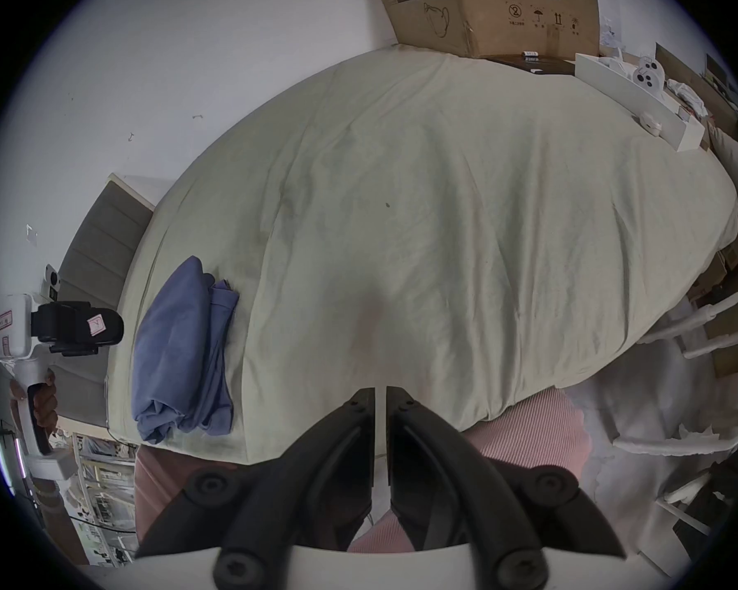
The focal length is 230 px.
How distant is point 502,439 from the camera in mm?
112

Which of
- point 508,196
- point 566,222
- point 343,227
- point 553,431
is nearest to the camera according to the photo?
point 553,431

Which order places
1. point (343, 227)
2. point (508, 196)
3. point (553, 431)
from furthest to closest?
point (343, 227) → point (508, 196) → point (553, 431)

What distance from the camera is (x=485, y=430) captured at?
0.12 metres

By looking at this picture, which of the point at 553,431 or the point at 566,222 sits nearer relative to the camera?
the point at 553,431

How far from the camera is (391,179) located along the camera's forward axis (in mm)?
215

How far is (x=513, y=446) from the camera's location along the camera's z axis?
10.7 cm

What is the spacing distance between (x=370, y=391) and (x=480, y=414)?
76mm

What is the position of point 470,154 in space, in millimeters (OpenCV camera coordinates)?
(101, -142, 194)

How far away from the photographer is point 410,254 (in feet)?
0.57

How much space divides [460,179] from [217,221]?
1.215 feet

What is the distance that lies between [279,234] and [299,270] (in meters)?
0.07

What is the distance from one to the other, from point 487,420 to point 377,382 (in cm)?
7.7

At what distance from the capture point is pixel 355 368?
0.16 m

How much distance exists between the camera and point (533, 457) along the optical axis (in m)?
0.10

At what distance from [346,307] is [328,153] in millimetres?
228

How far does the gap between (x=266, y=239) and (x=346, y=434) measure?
239mm

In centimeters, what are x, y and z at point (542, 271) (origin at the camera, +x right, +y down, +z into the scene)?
(12.0, -1.6, 13.2)

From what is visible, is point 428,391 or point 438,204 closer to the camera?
point 428,391

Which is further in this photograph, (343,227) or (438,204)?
(343,227)

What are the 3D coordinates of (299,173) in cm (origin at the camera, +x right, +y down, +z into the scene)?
(-9.5, -16.6, 28.3)

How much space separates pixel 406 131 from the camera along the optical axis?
0.24 metres

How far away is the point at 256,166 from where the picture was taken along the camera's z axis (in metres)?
0.36
